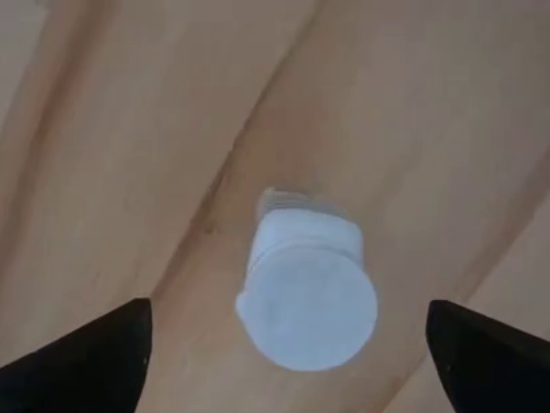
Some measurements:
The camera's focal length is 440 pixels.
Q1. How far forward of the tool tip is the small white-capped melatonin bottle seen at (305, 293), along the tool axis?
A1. The forward offset of the small white-capped melatonin bottle seen at (305, 293) from the gripper's fingertips along the gripper's pointing direction is 1.6cm.

